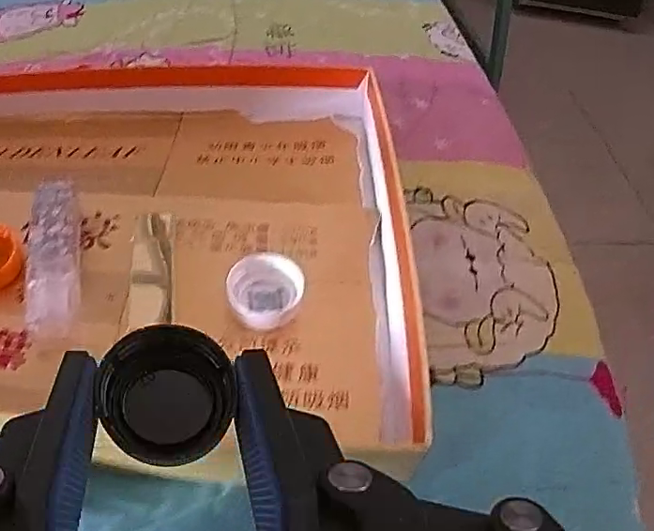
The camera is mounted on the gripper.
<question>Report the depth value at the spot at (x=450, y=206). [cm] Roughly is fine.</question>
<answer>29 centimetres</answer>
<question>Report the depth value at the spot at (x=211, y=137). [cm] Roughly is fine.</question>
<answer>31 centimetres</answer>
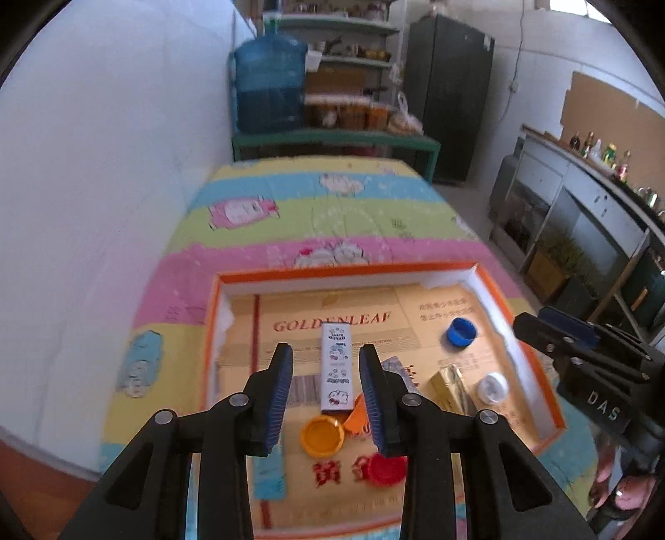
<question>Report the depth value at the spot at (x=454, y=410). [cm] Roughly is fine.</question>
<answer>17 centimetres</answer>
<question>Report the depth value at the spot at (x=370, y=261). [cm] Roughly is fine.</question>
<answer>31 centimetres</answer>
